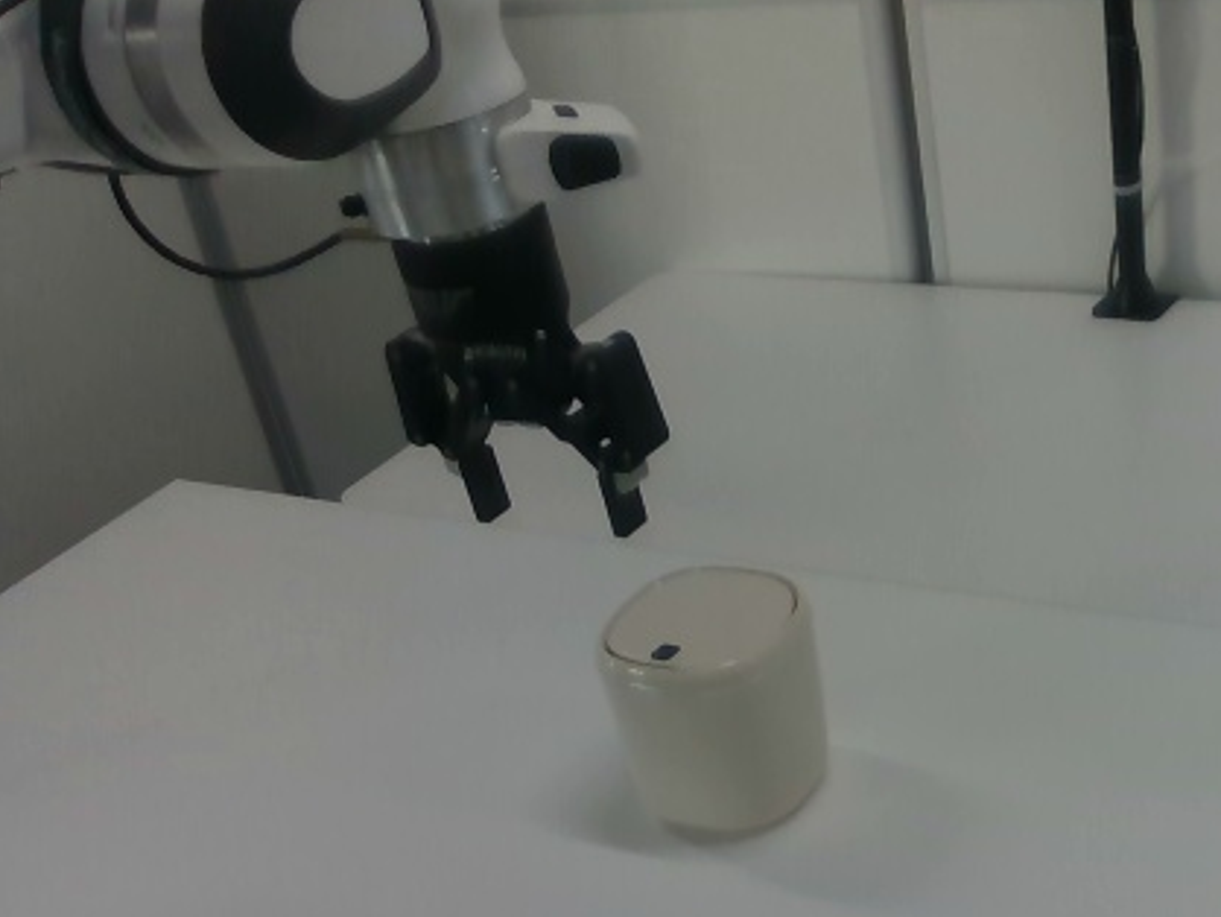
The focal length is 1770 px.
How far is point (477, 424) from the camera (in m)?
0.917
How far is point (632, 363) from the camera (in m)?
0.864
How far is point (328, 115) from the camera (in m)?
0.714
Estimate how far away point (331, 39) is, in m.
0.706
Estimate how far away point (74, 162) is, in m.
0.762
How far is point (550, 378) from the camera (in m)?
0.869
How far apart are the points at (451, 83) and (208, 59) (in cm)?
12.2
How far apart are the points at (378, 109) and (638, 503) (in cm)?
24.0
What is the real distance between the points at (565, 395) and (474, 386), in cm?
4.7
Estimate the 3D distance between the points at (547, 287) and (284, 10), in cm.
19.2
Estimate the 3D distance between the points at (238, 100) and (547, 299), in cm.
18.8
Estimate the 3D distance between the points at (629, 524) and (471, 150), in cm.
20.0
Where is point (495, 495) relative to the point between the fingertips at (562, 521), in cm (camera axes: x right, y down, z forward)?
-3.9, -1.6, 1.6
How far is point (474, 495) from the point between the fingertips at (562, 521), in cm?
5.0
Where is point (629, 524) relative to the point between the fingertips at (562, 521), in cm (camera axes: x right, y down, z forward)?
4.0, 0.4, -3.3
